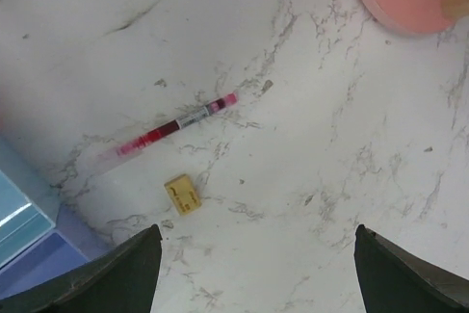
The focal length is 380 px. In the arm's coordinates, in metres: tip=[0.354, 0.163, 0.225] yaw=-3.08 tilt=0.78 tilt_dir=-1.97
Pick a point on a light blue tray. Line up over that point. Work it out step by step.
Light blue tray: at (7, 207)
Going straight down, the gripper lands at: (162, 169)
Offset right in the picture ≈ -0.124 m
Offset up in the picture ≈ -0.021 m
Picture right, in the arm's axes = (cos(yaw), sin(yaw)) = (cos(-3.08), sin(-3.08)) = (-0.998, -0.062)
Picture up, in the arm's axes = (-sin(yaw), cos(yaw)) = (0.062, -0.998)
Move = offset right × picture right + offset up × picture up = -0.124 × (-0.998, -0.062) + (-0.021) × (0.062, -0.998) = (0.122, 0.029) m
Target = tip + move = (0.354, 0.163) + (0.122, 0.029) = (0.476, 0.192) m
Length of the move = √(0.122² + 0.029²) = 0.125 m
Lined up to begin with (within 0.02 m)? 0.125 ≥ 0.02, so no
